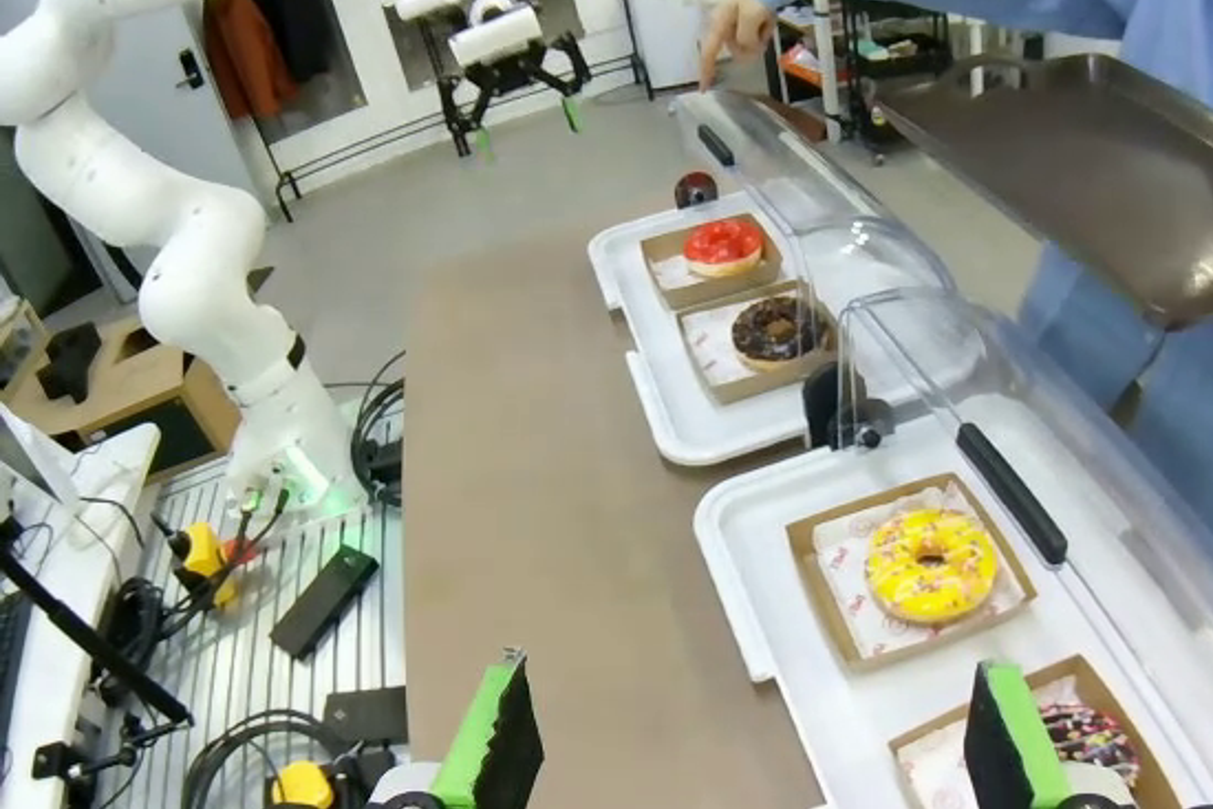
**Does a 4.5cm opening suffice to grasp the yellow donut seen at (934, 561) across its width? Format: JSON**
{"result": false}

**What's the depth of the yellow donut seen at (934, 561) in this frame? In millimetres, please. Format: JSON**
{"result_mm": 551}

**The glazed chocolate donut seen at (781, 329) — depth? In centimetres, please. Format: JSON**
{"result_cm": 76.8}

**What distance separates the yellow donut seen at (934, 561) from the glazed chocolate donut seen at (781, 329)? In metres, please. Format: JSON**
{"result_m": 0.305}

